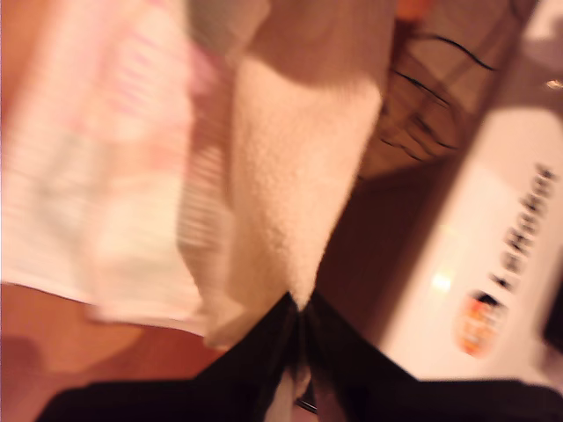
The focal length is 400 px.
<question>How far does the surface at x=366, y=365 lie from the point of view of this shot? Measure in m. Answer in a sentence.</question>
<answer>Seen from the camera, the surface at x=366, y=365 lies at a depth of 0.084 meters.</answer>
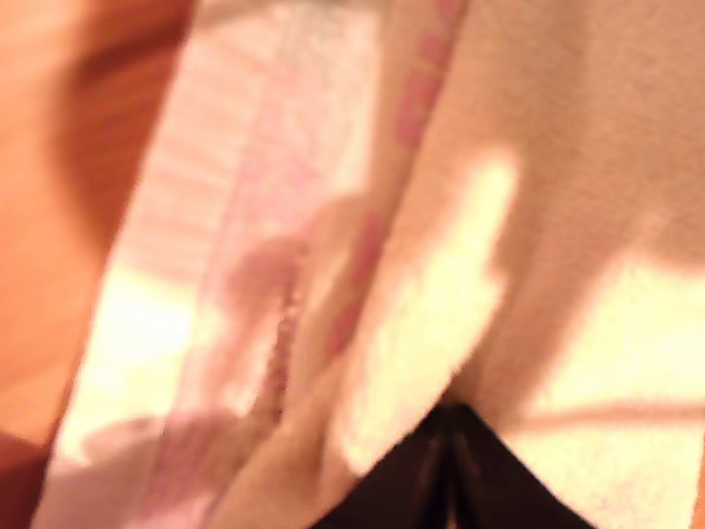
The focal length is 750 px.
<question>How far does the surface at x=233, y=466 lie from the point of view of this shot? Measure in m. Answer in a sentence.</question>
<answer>Seen from the camera, the surface at x=233, y=466 lies at a depth of 0.124 meters.</answer>
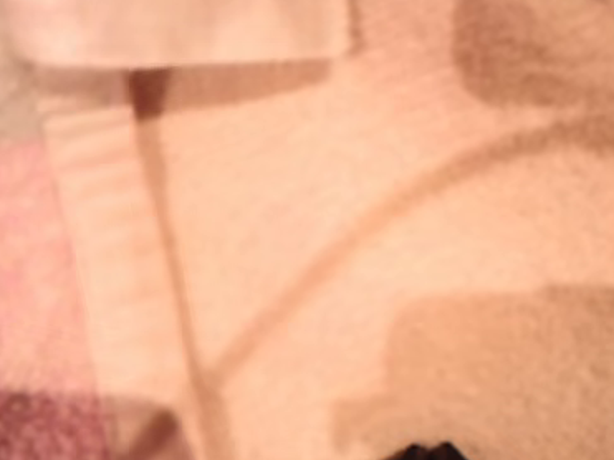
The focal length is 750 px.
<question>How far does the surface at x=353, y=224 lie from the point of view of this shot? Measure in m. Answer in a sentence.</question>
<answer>Seen from the camera, the surface at x=353, y=224 lies at a depth of 0.139 meters.</answer>
